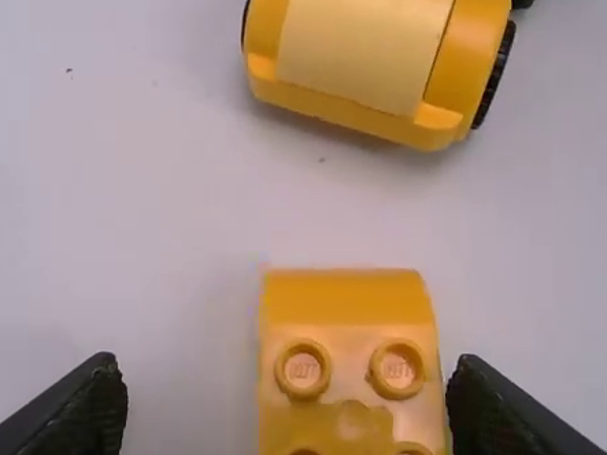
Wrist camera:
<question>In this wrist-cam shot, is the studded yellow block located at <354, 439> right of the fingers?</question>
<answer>Yes</answer>
